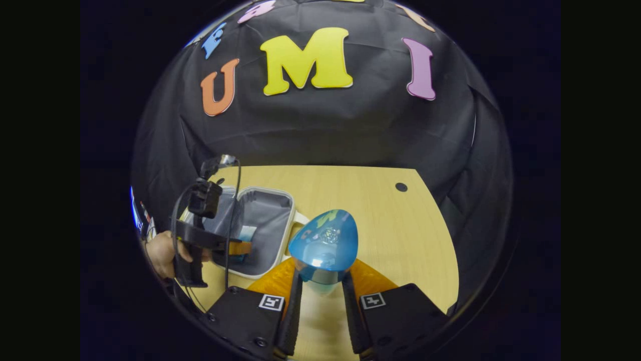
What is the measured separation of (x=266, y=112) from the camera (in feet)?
2.01

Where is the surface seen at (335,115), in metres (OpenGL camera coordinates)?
(0.075, 0.363, -0.581)

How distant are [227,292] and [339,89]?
2.250 feet

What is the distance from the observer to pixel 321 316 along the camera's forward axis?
0.907ft

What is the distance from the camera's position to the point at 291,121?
0.63 m

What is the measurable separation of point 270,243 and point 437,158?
851 mm

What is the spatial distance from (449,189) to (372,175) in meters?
0.61

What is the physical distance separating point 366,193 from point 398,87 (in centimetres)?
49.4

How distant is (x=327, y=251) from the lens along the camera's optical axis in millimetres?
86

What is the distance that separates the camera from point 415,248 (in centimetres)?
39.2

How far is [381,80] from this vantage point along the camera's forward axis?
1.409ft

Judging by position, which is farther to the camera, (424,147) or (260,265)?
(424,147)

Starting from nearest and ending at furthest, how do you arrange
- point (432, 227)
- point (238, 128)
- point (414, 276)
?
point (414, 276) → point (432, 227) → point (238, 128)

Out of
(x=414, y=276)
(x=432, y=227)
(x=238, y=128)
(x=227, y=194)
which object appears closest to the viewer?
(x=414, y=276)

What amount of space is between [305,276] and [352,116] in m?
0.65

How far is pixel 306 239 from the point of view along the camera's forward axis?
0.307 ft

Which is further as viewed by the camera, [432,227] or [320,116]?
[320,116]

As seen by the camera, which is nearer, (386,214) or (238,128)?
(386,214)

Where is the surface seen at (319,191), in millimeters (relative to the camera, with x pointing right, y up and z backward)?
(9, 18, -610)

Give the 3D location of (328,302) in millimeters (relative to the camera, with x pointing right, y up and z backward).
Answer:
(27, -279, -306)

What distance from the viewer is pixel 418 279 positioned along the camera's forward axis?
31.8 centimetres

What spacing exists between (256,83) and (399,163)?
77.8 cm

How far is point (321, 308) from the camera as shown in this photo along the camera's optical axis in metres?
0.29
